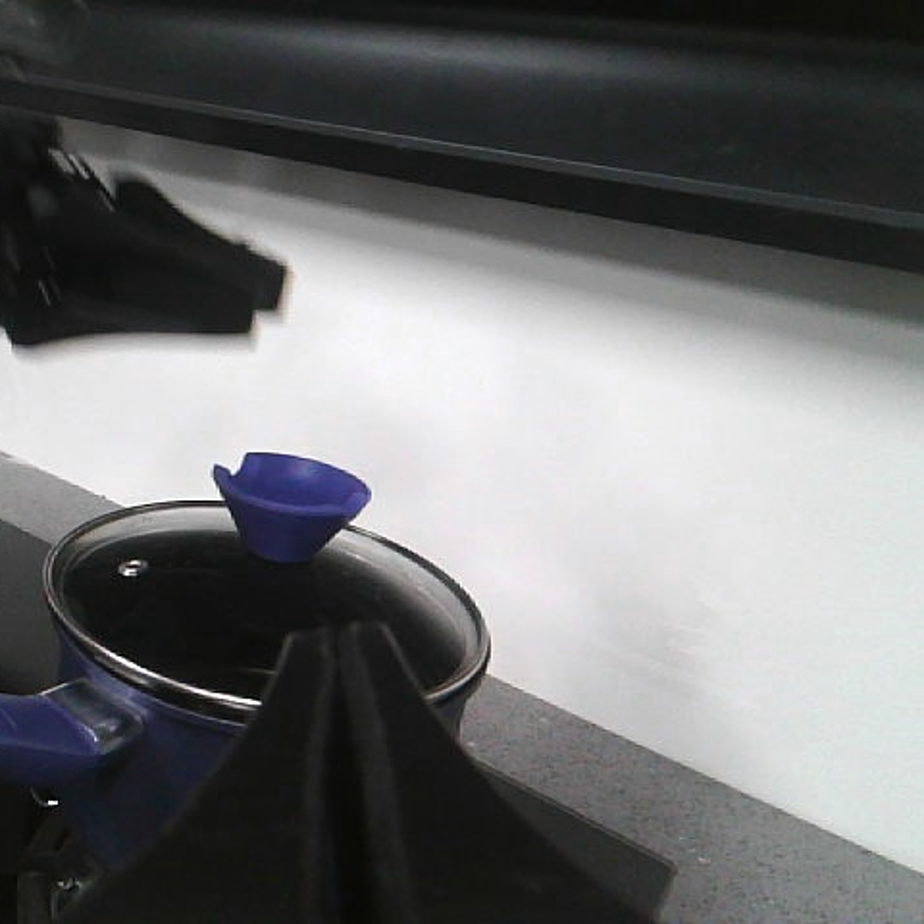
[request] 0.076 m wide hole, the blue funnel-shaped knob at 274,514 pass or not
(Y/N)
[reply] Y
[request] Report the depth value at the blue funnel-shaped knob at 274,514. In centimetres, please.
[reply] Roughly 34.1 cm.
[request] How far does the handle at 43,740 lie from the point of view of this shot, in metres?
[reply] 0.287 m, roughly.
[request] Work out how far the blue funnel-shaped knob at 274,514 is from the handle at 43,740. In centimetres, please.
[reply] I get 10.6 cm.
